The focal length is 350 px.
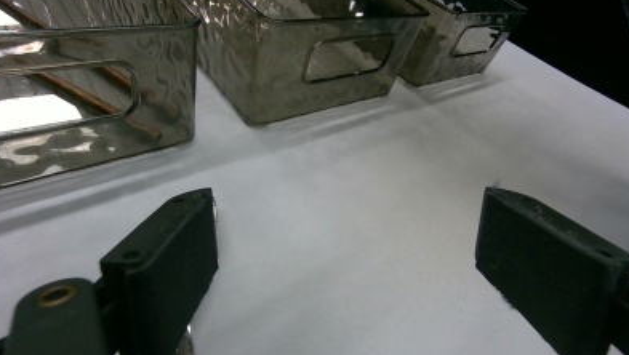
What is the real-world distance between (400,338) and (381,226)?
6.6cm

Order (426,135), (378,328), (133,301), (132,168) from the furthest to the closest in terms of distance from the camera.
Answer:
(426,135)
(132,168)
(378,328)
(133,301)

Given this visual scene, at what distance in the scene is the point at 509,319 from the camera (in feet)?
0.610

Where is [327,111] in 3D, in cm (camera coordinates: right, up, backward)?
(1.0, 5.3, -28.1)

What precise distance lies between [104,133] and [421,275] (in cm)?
18.3

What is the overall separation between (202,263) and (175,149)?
14.3 centimetres

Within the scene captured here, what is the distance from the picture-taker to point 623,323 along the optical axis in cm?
6.2

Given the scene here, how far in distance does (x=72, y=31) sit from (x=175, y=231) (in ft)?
0.374

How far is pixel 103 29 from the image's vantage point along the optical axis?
0.144 metres

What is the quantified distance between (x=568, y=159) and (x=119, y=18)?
16.29 inches

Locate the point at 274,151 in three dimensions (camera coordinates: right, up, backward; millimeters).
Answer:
(-27, 17, -233)

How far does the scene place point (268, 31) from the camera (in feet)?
0.637

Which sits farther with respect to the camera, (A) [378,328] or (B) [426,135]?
(B) [426,135]

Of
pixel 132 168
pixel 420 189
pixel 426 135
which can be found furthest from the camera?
pixel 426 135

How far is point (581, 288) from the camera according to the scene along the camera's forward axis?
2.58 inches

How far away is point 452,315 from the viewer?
17.8 centimetres

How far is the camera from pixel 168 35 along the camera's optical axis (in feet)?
0.532

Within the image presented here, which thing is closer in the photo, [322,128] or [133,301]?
[133,301]

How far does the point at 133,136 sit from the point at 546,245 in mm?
191

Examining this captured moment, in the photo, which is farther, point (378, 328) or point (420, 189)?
point (420, 189)

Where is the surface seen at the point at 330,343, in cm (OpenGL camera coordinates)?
(0.7, -7.4, -15.4)

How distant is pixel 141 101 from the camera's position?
0.176m

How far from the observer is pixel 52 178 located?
0.583ft
